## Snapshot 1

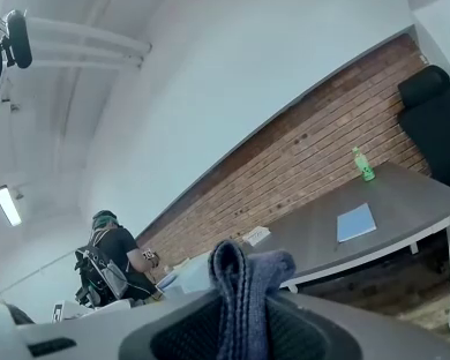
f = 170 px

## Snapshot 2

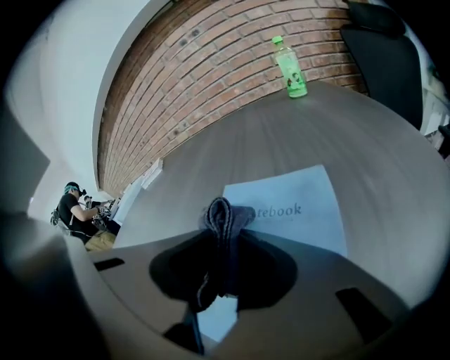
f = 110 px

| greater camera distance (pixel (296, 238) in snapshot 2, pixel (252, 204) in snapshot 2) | pixel (252, 204) in snapshot 2 |
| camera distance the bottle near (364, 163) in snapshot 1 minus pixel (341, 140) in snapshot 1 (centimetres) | -19.8 |
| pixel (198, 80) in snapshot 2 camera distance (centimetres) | 39.7 |
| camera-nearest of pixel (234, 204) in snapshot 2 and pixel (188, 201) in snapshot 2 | pixel (234, 204) in snapshot 2 |
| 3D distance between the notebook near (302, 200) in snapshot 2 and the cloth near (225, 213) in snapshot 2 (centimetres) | 8.6 |
